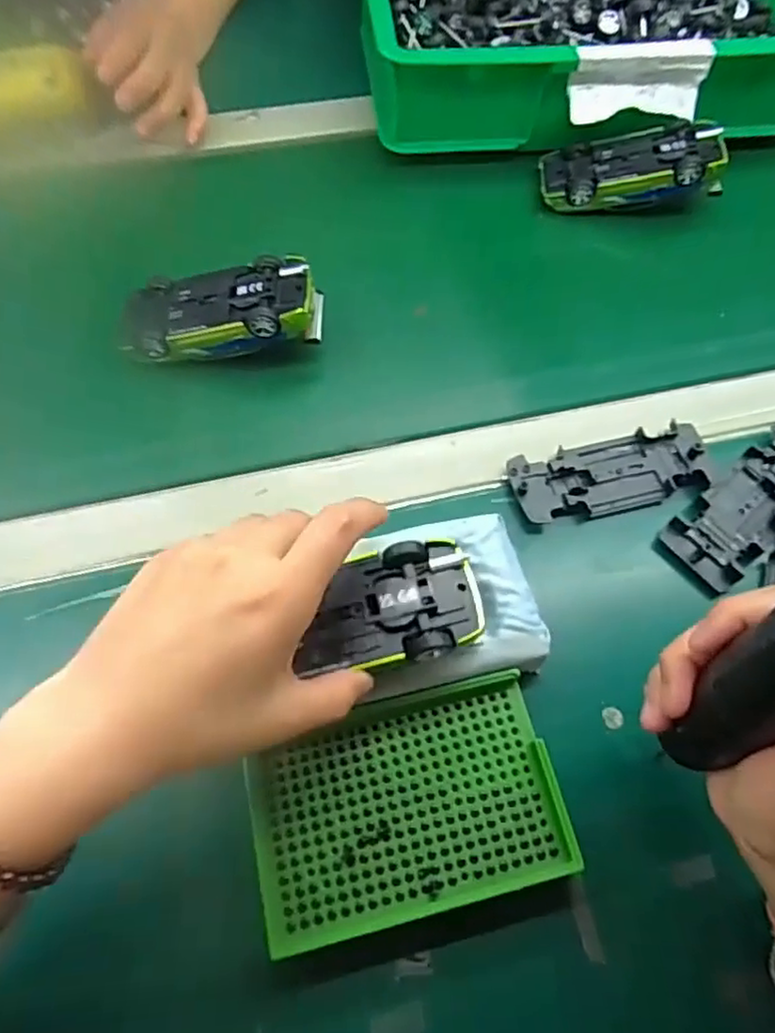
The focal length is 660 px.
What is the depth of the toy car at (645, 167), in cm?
51.9
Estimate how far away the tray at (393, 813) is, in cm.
31.0
